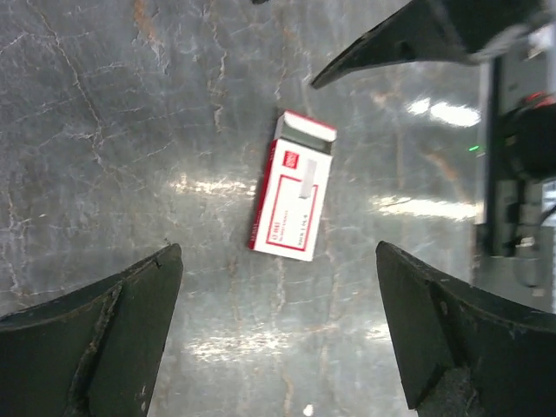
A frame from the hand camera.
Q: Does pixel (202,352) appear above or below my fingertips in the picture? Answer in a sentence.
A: In the picture, pixel (202,352) is below the fingertips.
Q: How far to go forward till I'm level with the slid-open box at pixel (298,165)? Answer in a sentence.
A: Along where the gripper points, the separation between its tips and the slid-open box at pixel (298,165) is 7.6 centimetres.
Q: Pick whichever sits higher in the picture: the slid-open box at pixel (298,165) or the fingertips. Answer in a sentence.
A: In the picture, the slid-open box at pixel (298,165) appears higher than the fingertips.
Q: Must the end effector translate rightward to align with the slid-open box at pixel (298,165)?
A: Yes.
